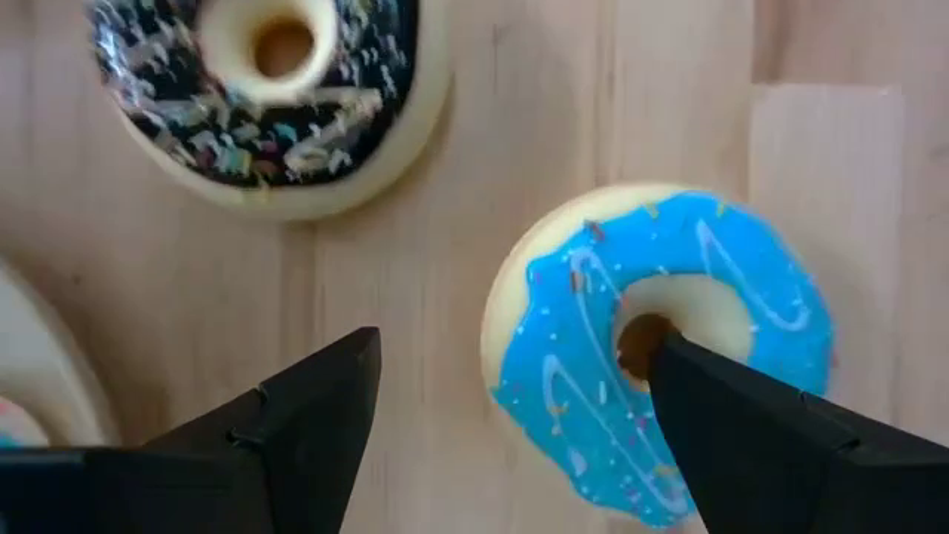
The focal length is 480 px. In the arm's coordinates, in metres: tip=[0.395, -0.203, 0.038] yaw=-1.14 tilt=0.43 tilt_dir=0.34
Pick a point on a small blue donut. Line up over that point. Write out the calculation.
Small blue donut: pixel (584, 416)
Going straight down, the gripper lands at: (522, 354)
Error right in the image ≈ 0.014 m
Error up in the image ≈ -0.014 m
Image right, in the arm's axes = (cos(yaw), sin(yaw)) = (cos(-1.14), sin(-1.14)) = (0.418, -0.909)
Image up, in the arm's axes = (-sin(yaw), cos(yaw)) = (0.909, 0.418)
Move = error right * image right + error up * image up = 0.014 * (0.418, -0.909) + (-0.014) * (0.909, 0.418) = (-0.007, -0.019) m
New position = tip + move = (0.395, -0.203) + (-0.007, -0.019) = (0.388, -0.222) m
Length of the move = sqrt((-0.007)^2 + (-0.019)^2) = 0.02025 m
Lined up to begin with (within 0.02 m)? 0.02025 >= 0.02, so no
